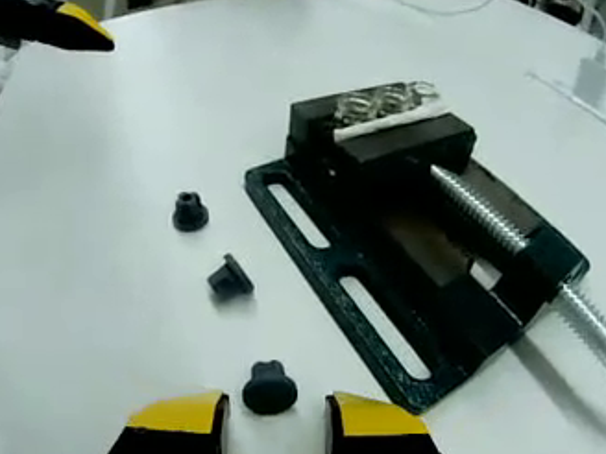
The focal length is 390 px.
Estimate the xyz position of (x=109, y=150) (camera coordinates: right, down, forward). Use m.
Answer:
(-0.129, -0.051, 0.237)

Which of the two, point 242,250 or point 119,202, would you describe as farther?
point 119,202

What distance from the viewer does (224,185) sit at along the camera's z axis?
0.213 m

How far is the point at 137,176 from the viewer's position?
0.714 feet

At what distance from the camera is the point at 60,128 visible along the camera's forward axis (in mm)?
259

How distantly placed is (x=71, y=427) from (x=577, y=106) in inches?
19.68

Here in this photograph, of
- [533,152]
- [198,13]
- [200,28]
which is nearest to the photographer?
[533,152]

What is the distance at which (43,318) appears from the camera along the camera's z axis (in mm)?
144

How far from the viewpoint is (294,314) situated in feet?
0.515

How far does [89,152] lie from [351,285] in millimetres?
196

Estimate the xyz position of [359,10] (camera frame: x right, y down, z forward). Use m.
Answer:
(0.093, -0.332, 0.532)

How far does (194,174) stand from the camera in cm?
22.0

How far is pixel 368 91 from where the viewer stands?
21.1cm

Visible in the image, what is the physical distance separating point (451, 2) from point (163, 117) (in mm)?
683

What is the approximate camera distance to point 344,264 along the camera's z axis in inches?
6.67

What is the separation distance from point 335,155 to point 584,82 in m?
0.371

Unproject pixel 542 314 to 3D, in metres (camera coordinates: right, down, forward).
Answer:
(0.114, 0.042, 0.159)

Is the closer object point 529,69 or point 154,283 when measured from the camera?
point 154,283

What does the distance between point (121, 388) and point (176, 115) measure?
20.6 cm

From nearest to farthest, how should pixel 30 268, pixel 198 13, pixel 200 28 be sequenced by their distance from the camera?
pixel 30 268, pixel 200 28, pixel 198 13

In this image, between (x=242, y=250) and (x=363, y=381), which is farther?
(x=242, y=250)

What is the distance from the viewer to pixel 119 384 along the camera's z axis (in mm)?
128

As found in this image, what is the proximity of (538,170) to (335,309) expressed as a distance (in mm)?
193
